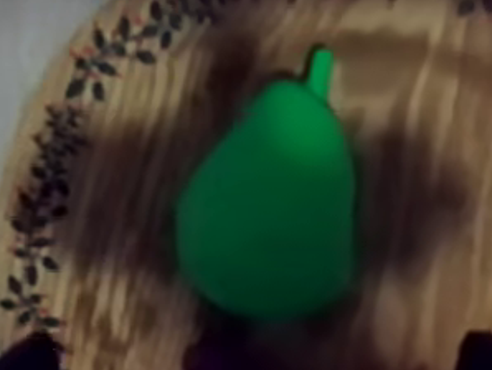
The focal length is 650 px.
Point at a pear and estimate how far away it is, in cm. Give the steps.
Position in the image: (266, 208)
Opposite edges: (265, 88), (265, 317)
Size in the image = 317 − 88 = 229 px
True size ≈ 7.7 cm
Distance from the camera = focal length × true size / size in the image = 650 × 7.7 / 229 = 21.9 cm
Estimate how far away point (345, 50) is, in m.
0.236
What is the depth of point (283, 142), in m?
0.205
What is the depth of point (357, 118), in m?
0.241
